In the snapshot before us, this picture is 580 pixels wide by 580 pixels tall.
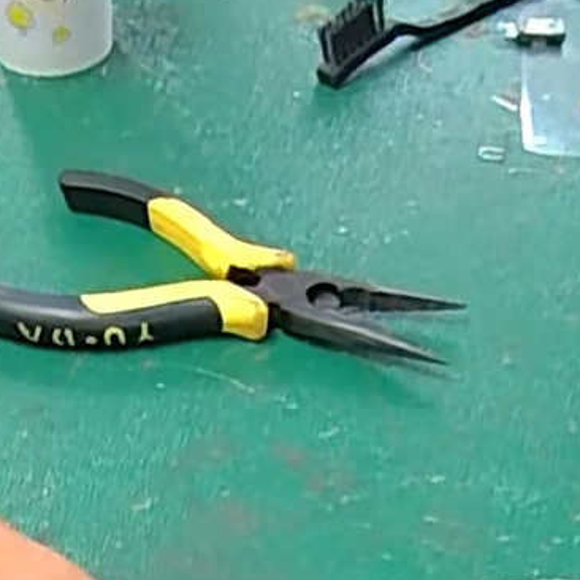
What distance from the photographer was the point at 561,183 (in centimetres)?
41.7

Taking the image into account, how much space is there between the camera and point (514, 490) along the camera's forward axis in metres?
0.298

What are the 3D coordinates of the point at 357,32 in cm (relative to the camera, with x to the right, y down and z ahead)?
(2.8, -10.8, 46.0)

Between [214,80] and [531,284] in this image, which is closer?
[531,284]

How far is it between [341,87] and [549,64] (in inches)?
3.71

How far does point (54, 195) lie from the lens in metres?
0.402

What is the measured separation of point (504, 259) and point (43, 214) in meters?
0.171

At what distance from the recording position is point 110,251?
0.383m

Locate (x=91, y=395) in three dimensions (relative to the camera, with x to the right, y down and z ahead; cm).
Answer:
(-6.2, 3.3, 32.6)

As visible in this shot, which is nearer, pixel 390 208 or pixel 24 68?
pixel 390 208

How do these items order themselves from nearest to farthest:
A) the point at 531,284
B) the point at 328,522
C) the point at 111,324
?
the point at 328,522 < the point at 111,324 < the point at 531,284

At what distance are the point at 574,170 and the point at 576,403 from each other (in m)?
0.130

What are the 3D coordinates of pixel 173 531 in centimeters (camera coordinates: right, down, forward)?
(-3.2, 6.7, 28.5)

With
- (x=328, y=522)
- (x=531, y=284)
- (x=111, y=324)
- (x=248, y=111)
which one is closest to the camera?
(x=328, y=522)

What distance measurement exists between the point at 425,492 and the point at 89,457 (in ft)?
0.322

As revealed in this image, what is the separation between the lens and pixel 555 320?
1.148 feet

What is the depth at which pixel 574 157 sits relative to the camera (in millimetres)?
427

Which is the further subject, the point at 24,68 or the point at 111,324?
the point at 24,68

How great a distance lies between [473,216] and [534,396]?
0.324 feet

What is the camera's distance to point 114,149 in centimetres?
44.0

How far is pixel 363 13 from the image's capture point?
1.501 ft

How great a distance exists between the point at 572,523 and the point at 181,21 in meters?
0.317

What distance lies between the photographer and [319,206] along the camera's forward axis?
15.92 inches
